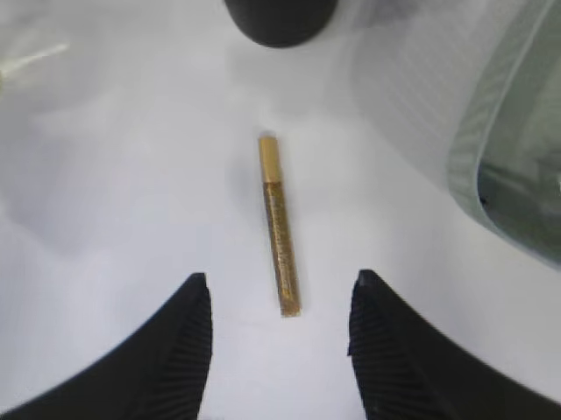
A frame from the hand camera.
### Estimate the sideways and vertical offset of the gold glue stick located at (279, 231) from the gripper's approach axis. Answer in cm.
Right: 0.3 centimetres and down: 7.4 centimetres

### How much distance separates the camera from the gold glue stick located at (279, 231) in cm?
About 29.7 centimetres

